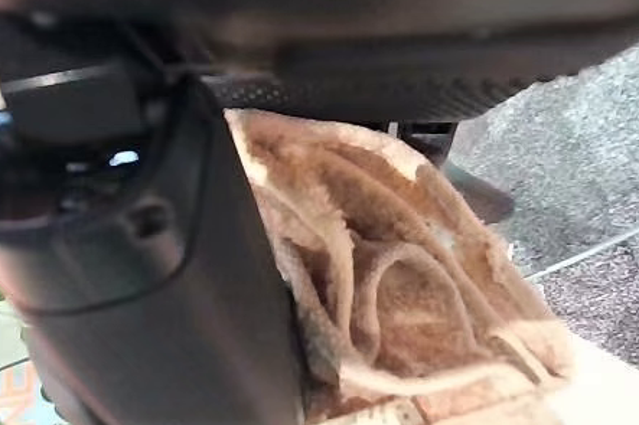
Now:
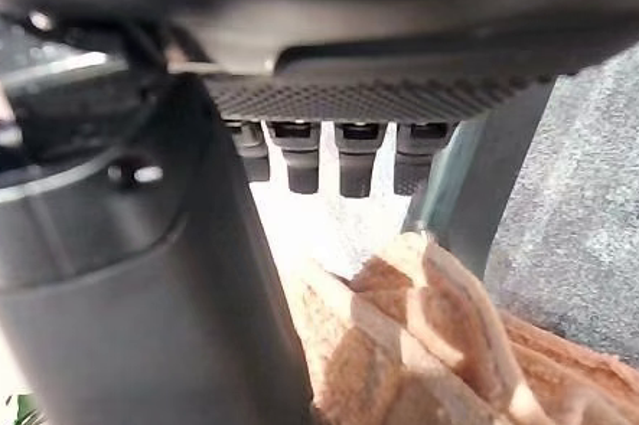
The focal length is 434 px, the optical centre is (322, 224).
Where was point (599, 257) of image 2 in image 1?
[572, 128]
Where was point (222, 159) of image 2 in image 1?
on the gripper
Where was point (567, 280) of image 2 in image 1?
[535, 148]
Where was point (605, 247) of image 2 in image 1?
[581, 119]
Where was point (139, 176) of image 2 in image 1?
moved
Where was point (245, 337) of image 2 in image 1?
on the gripper
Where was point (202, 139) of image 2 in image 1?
on the gripper
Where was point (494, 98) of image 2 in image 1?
on the gripper
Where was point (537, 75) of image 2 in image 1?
on the gripper
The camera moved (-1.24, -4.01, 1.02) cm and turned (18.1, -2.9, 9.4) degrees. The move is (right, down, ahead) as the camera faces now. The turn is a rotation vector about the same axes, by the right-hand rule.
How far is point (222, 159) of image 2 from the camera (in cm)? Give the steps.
In image 1: it moves with the camera, so can't triangulate
Depth by eye ≈ 6.5 cm
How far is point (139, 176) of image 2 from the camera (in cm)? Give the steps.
In image 1: it moved, so can't triangulate
Depth by eye ≈ 5.4 cm
